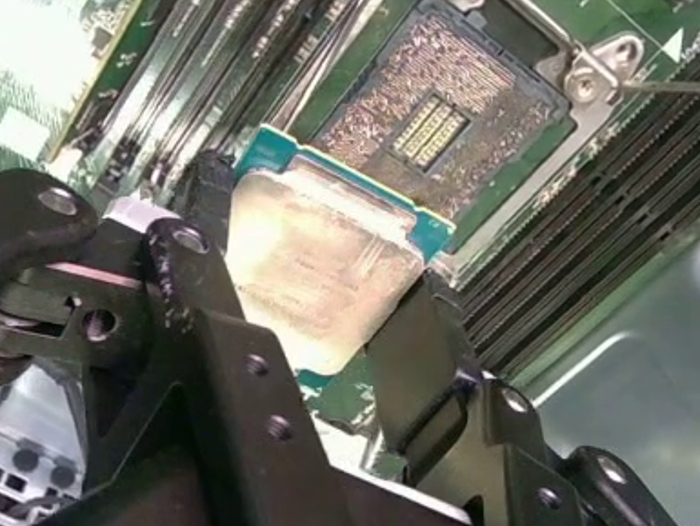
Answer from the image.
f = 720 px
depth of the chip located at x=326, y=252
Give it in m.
0.15 m.
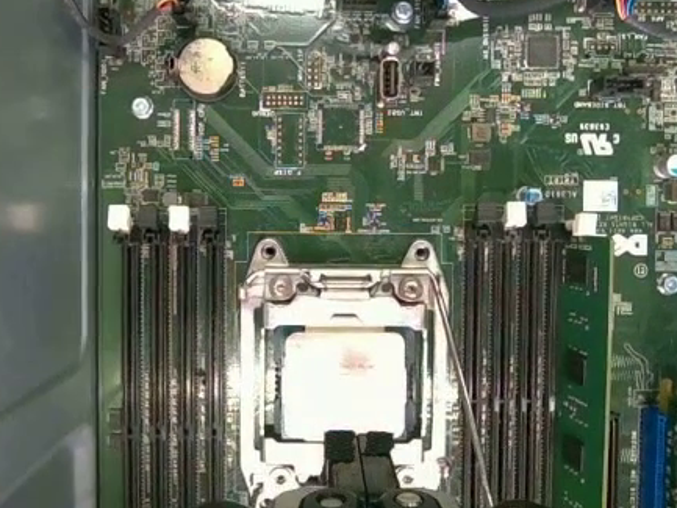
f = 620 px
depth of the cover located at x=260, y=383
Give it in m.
0.23 m.
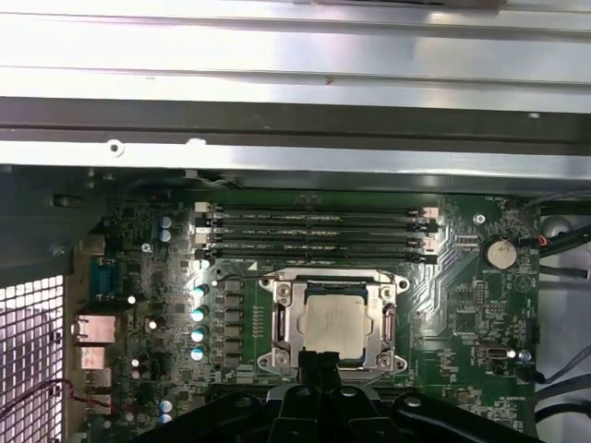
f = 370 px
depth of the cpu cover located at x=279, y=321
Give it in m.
0.25 m.
